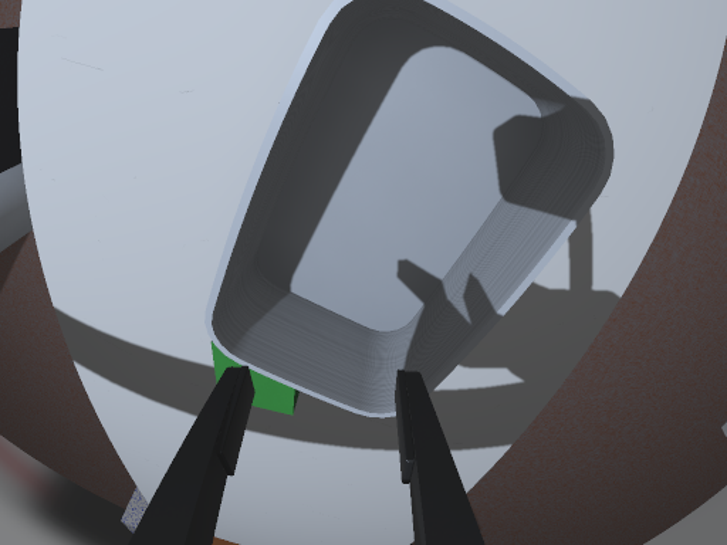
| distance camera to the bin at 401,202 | 213mm |
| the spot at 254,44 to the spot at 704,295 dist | 1785mm |
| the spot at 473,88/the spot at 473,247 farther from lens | The spot at 473,247 |
